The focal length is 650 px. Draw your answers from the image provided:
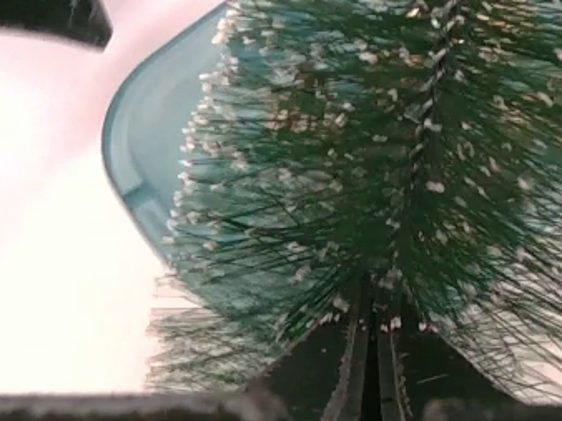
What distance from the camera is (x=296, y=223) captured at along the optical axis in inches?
5.72

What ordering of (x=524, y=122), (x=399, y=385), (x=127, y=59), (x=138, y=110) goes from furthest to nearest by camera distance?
1. (x=127, y=59)
2. (x=138, y=110)
3. (x=524, y=122)
4. (x=399, y=385)

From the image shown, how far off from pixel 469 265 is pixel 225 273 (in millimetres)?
55

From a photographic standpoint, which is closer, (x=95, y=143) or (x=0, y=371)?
(x=0, y=371)

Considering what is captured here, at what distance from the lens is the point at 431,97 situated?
5.38 inches

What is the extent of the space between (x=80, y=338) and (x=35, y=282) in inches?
2.15

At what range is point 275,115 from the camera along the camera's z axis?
0.142 m

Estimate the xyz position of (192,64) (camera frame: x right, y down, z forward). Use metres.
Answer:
(-0.057, -0.096, 0.440)

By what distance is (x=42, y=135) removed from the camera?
51.3cm

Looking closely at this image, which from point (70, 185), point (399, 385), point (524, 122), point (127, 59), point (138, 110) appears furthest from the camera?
point (127, 59)

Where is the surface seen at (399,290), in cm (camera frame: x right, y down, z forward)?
(2.4, 1.6, 12.7)

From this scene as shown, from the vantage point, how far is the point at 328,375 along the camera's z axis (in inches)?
3.43

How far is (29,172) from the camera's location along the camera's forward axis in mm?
498

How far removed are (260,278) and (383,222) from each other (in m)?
0.031

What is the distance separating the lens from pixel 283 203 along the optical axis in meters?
0.145

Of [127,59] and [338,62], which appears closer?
[338,62]

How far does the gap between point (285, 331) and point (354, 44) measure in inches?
2.59

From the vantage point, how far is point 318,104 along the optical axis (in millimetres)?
139

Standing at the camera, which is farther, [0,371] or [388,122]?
[0,371]

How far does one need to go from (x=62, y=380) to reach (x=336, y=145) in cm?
33.2

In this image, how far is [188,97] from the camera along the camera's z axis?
449 mm

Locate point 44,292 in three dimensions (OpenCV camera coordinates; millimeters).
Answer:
(-152, 53, 448)

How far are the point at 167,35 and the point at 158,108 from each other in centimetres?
14.3
